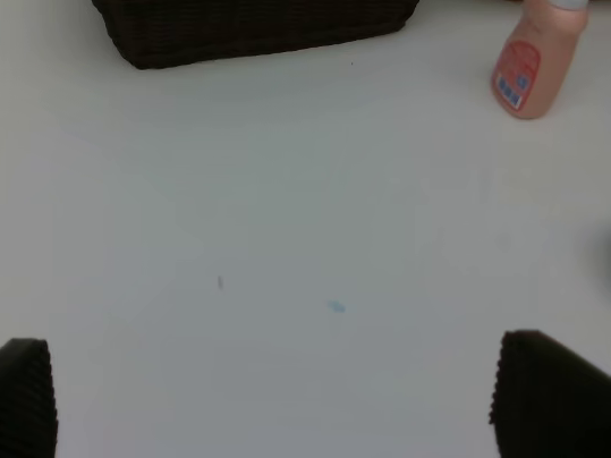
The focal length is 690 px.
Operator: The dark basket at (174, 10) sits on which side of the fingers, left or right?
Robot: Easy: left.
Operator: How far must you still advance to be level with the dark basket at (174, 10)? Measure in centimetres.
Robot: 39.8 centimetres ahead.
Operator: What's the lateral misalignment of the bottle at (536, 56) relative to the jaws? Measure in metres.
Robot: Close to 0.197 metres to the right.
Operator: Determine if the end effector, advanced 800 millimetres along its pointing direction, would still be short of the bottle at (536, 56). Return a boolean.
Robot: false
